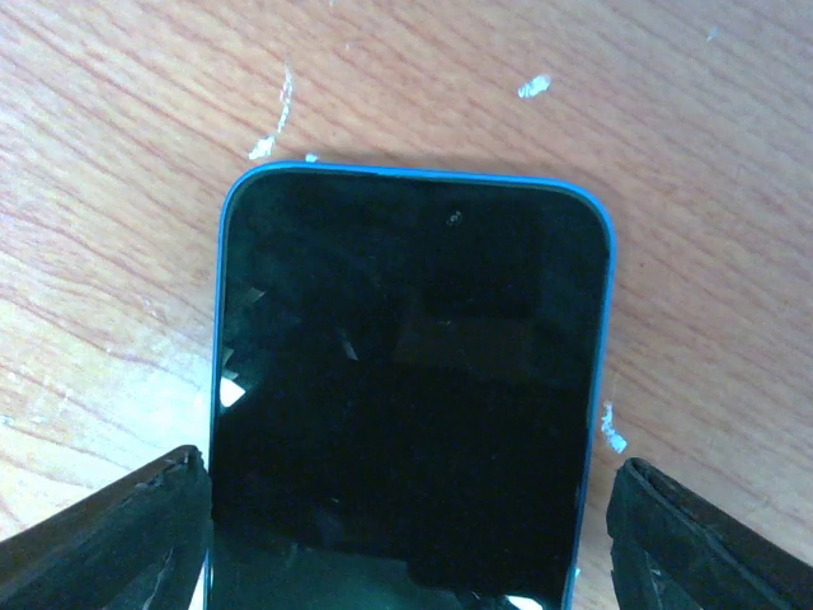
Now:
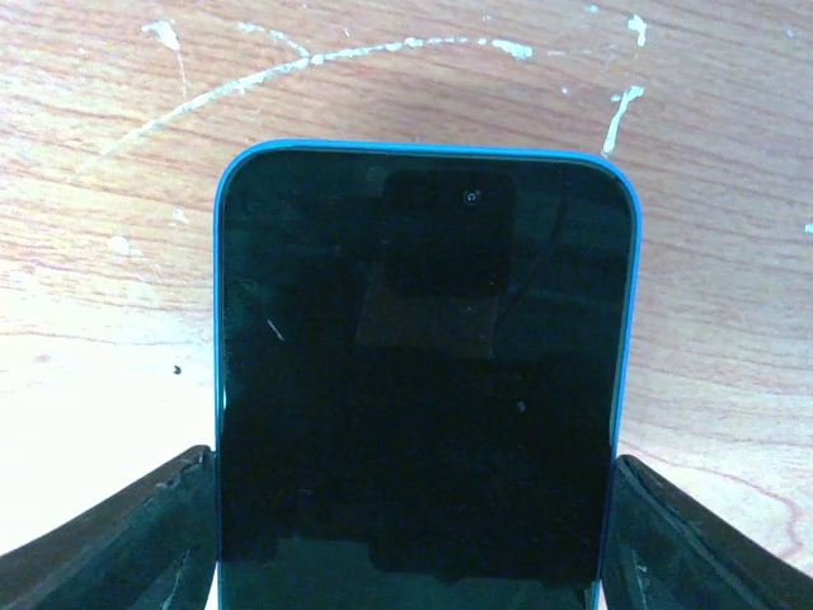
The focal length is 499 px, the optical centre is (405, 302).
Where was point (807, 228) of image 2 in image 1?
out of view
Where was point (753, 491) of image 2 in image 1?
out of view
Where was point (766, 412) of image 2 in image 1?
out of view
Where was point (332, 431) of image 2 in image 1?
moved
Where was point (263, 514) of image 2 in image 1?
moved
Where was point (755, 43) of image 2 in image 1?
out of view
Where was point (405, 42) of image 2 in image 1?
out of view
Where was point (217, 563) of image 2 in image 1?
on the gripper
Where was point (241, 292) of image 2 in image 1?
moved
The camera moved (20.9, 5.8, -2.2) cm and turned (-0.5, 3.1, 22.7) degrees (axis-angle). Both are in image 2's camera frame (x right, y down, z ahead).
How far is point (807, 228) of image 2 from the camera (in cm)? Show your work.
Match in image 1: out of view, so can't triangulate
Depth ≈ 14.0 cm
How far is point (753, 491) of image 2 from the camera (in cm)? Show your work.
Match in image 1: out of view, so can't triangulate
Depth ≈ 14.7 cm
